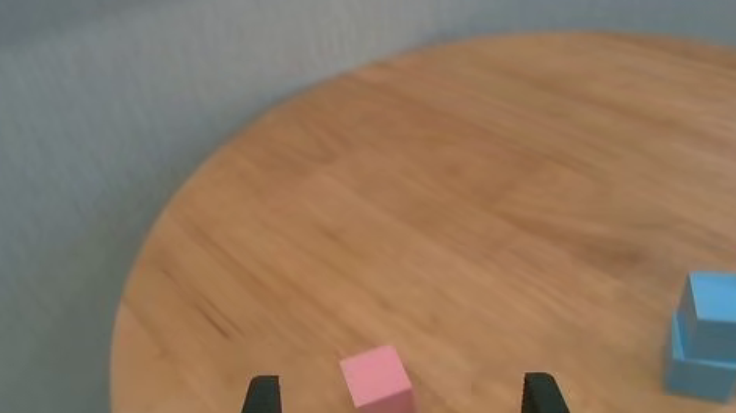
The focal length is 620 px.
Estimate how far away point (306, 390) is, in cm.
34.2
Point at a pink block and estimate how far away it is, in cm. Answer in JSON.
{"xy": [379, 385], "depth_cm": 30.4}
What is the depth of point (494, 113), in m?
0.52
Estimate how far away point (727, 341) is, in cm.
27.5
